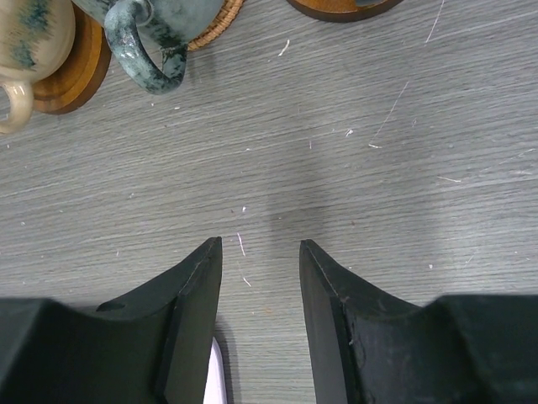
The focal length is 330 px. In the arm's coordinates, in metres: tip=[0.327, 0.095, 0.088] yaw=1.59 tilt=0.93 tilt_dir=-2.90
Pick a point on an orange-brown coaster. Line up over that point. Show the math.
Orange-brown coaster: pixel (65, 90)
Where the gripper would land: (294, 234)
Gap right in the image: about -0.181 m
Gap up in the image: about 0.111 m
Image right, in the arm's axes = (cos(yaw), sin(yaw)) = (cos(1.59), sin(1.59)) = (-0.019, 1.000)
Image up, in the arm's axes = (-sin(yaw), cos(yaw)) = (-1.000, -0.019)
Move = gap right * image right + gap up * image up = -0.181 * (-0.019, 1.000) + 0.111 * (-1.000, -0.019) = (-0.108, -0.183) m
Goal = tip + move = (0.327, 0.095) + (-0.108, -0.183) = (0.219, -0.088) m
Distance to move = sqrt((-0.108)^2 + (-0.183)^2) = 0.212 m
Lined up before moving (within 0.02 m)? 0.212 >= 0.02, so no
